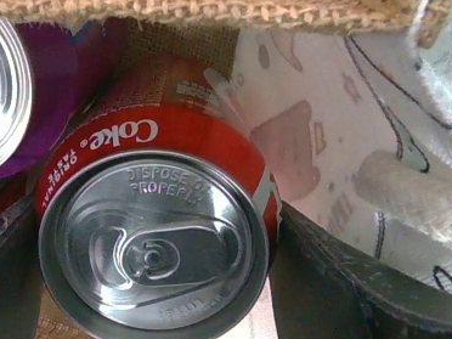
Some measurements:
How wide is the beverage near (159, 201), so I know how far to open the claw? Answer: 2.5in
